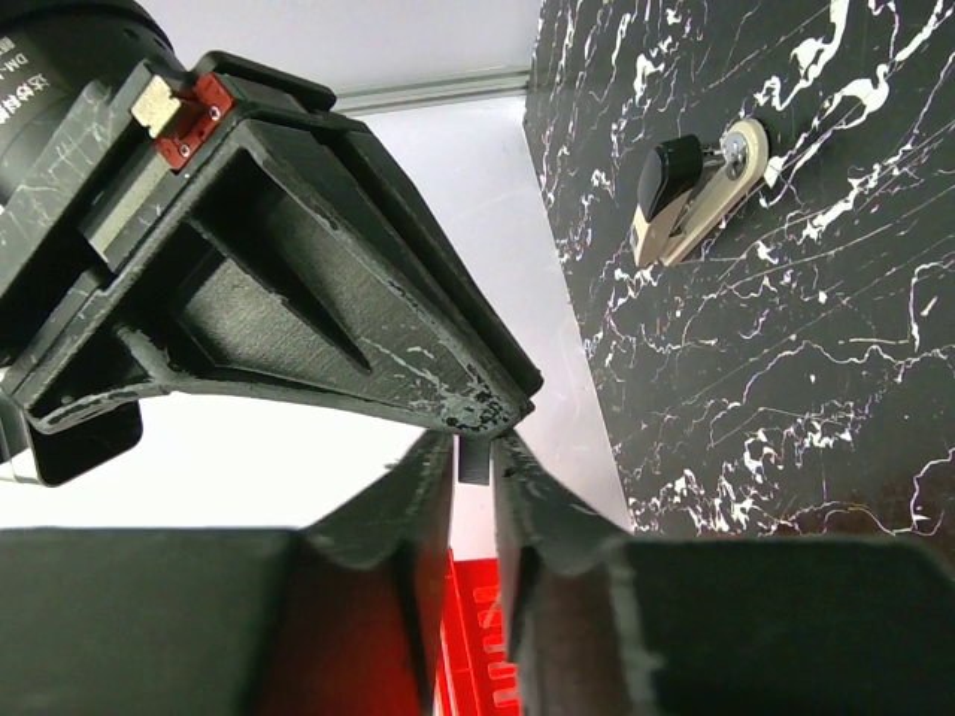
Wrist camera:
If the gripper moves 10 cm in the direction it points, is it still short of the stapler at <675, 220>, or not? True or false?

true

The stapler at <675, 220>: left or right of the hand?

right

fingers to the red basket at <475, 674> how far

26.6 cm

